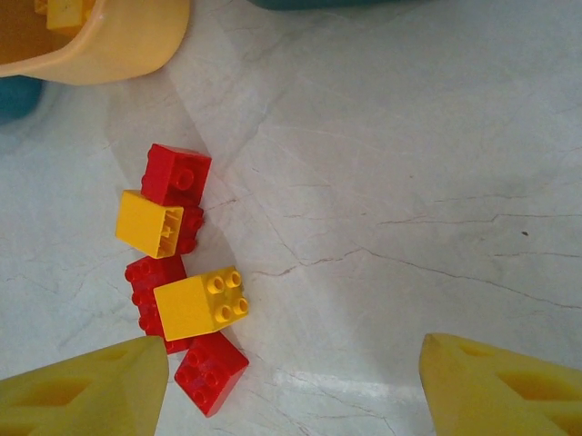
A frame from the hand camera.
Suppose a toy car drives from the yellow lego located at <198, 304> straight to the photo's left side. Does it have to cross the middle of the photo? no
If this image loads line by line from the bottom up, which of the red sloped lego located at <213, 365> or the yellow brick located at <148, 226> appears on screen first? the red sloped lego
